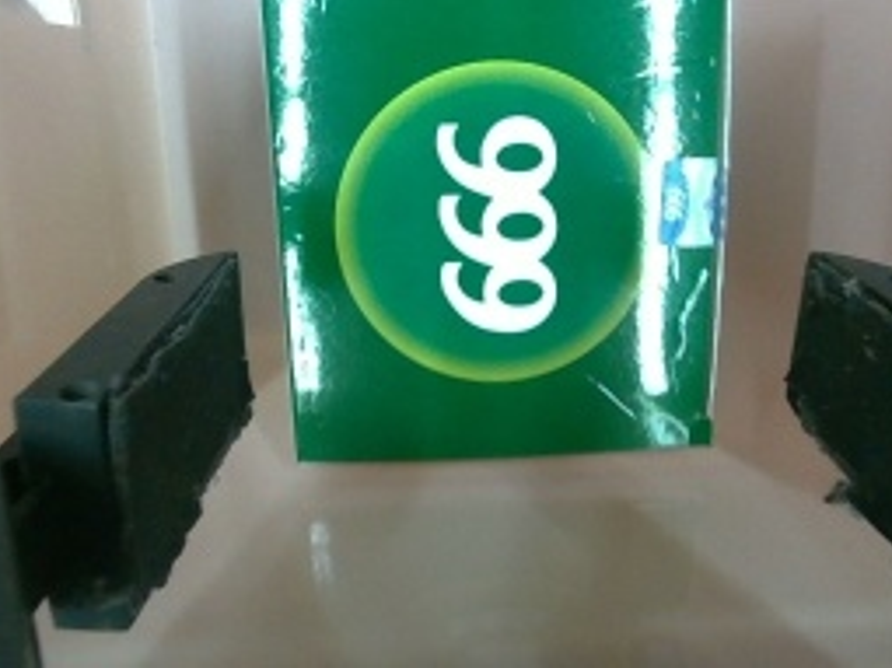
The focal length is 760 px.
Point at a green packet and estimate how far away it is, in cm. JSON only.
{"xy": [498, 89], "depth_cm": 12.3}
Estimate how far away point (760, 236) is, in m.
0.21
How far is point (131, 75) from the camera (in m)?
0.19
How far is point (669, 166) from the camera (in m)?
0.13
